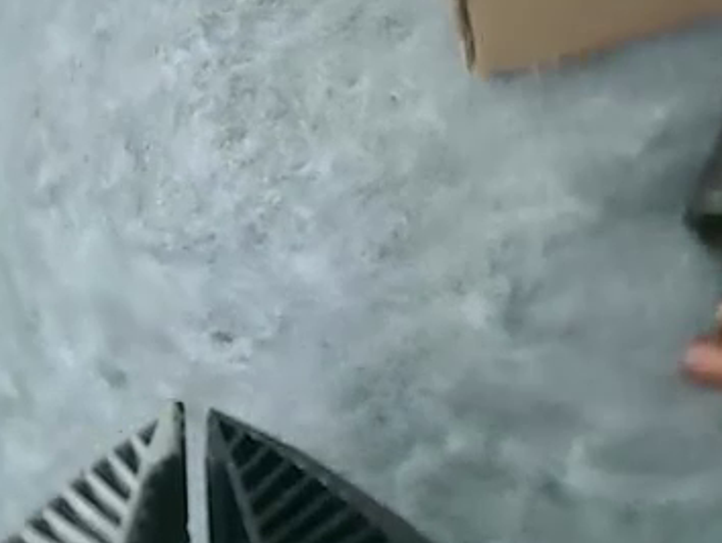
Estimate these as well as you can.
I need the actual distance from the surface at (521, 321) to the surface at (331, 143), not the on-screen one.
=> Somewhere around 2.1 inches.
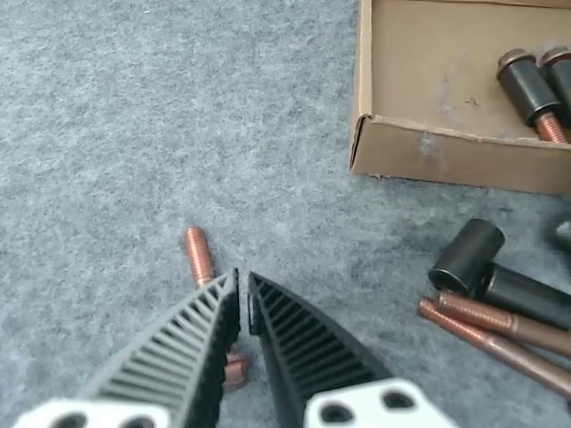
I need the actual distance from the surface at (274, 129) to the single copper bolt at (198, 254), not the on-screen one.
=> Somewhere around 3.0 inches.
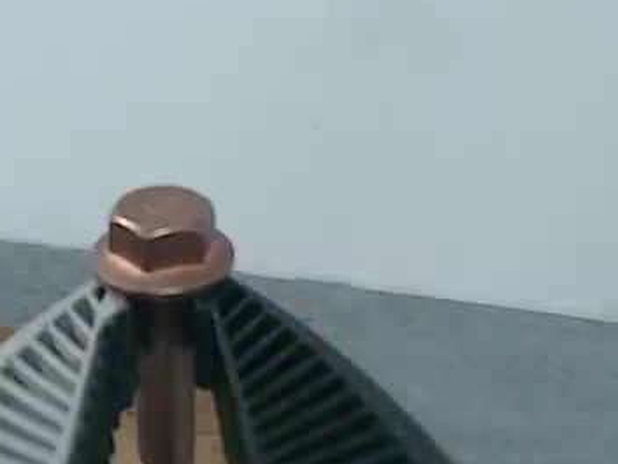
I need the actual distance from the surface at (611, 290) to the bolt at (165, 239), not the on-screen one.
=> Somewhere around 24.1 inches.
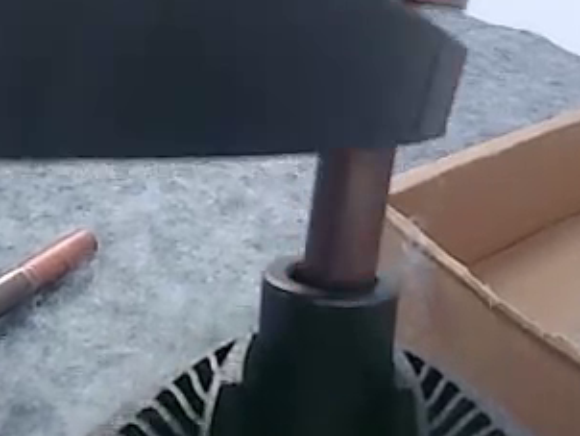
I need the actual distance from the sleeve at (315, 333) to the surface at (488, 10), not the on-screen one.
=> Somewhere around 16.9 inches.
